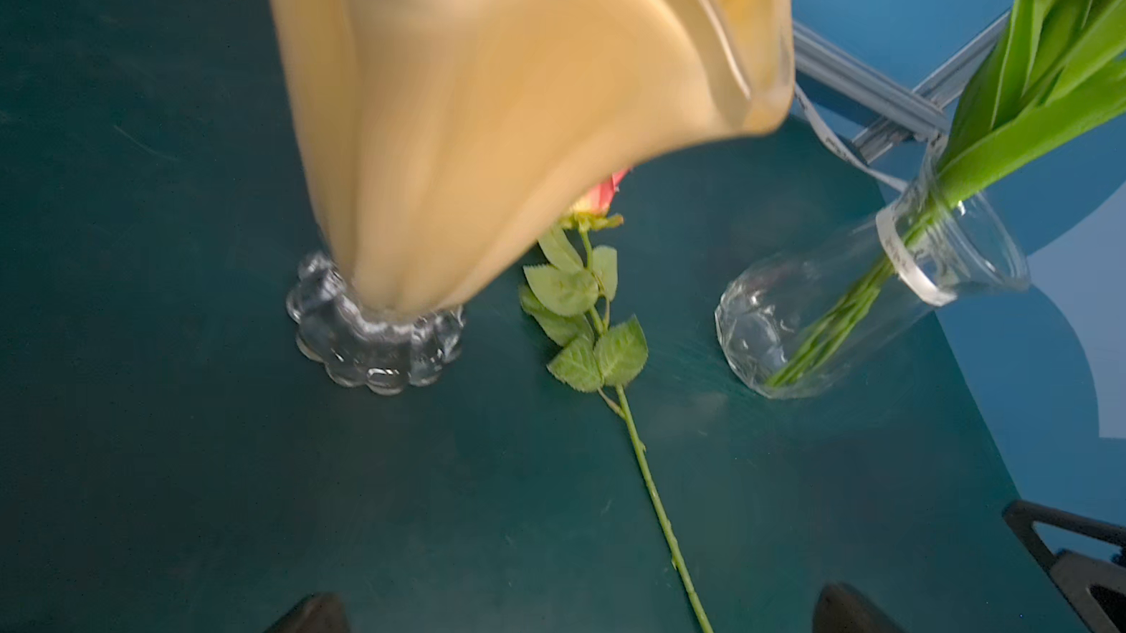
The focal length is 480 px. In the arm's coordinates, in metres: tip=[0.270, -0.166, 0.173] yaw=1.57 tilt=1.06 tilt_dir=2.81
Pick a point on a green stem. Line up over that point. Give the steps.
Green stem: pixel (680, 565)
Spot straight below the gripper: (406, 592)
Offset right in the picture: about 0.158 m
Offset up in the picture: about 0.014 m
Picture right, in the arm's axes = (cos(yaw), sin(yaw)) = (cos(1.57), sin(1.57)) = (0.001, 1.000)
Picture up, in the arm's axes = (-sin(yaw), cos(yaw)) = (-1.000, 0.001)
Move = offset right * picture right + offset up * picture up = 0.158 * (0.001, 1.000) + 0.014 * (-1.000, 0.001) = (-0.014, 0.158) m
Target = tip + move = (0.270, -0.166) + (-0.014, 0.158) = (0.256, -0.008) m
Distance to move = sqrt((-0.014)^2 + 0.158^2) = 0.159 m
Lined up already (within 0.02 m)? 0.159 >= 0.02, so no
